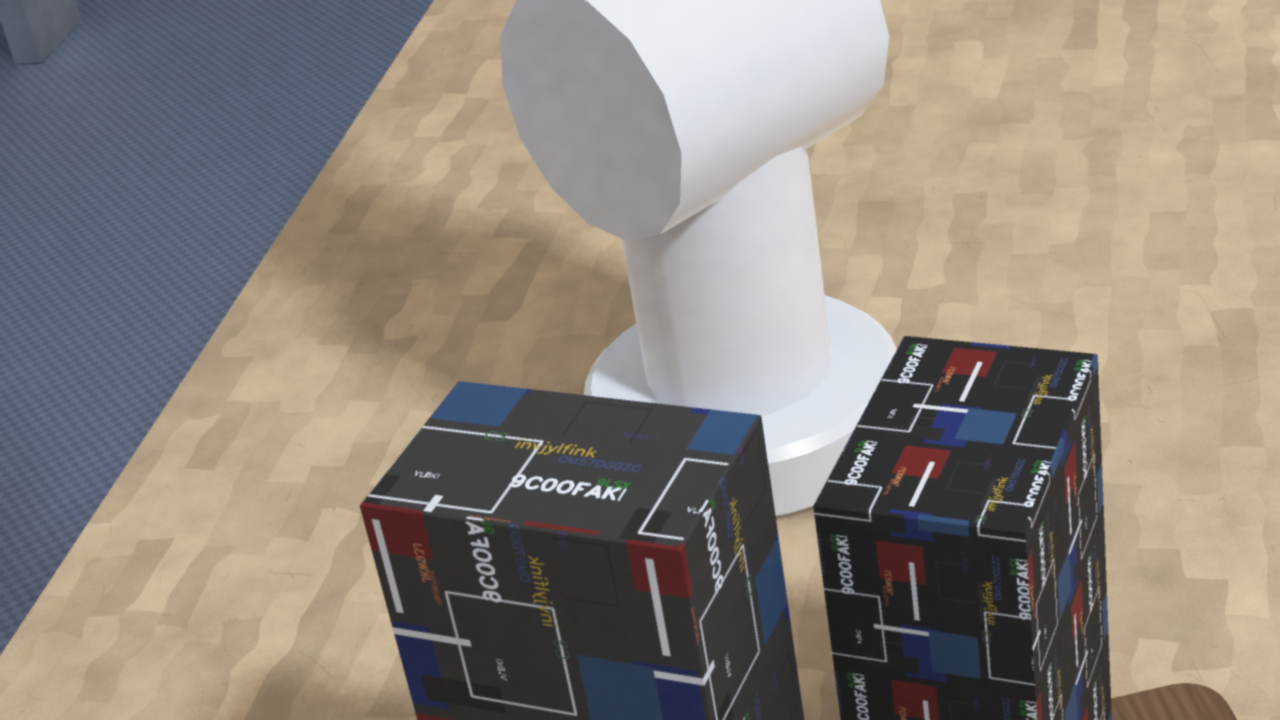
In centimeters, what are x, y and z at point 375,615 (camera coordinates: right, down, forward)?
(-10.9, 10.5, 89.4)

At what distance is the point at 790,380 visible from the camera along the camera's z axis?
0.909 metres

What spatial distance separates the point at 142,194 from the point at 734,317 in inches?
80.75

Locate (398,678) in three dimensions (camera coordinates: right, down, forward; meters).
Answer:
(-0.095, 0.126, 0.858)

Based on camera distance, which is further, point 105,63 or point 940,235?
point 105,63

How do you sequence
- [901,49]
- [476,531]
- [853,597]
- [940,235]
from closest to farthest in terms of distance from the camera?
[476,531]
[853,597]
[940,235]
[901,49]

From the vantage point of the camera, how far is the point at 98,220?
2765 millimetres

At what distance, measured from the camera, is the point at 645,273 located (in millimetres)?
891

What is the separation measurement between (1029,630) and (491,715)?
16.3cm

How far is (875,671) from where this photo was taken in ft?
2.208

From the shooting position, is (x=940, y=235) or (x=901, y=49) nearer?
(x=940, y=235)

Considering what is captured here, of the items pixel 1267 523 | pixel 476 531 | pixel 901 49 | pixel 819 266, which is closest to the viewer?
pixel 476 531

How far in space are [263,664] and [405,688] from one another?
0.065m

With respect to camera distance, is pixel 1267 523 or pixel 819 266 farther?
pixel 819 266

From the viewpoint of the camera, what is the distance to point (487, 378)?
1.033m

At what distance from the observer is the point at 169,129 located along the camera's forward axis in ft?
9.727

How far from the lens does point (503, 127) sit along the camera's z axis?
1.256m

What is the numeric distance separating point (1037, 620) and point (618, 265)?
1.617 ft

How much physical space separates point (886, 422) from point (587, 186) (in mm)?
228

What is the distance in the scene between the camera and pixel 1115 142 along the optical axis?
1.136 meters

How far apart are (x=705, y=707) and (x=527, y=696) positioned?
0.059 m

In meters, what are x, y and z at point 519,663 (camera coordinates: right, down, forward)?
(-0.035, 0.089, 0.638)

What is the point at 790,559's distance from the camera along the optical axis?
0.884 m
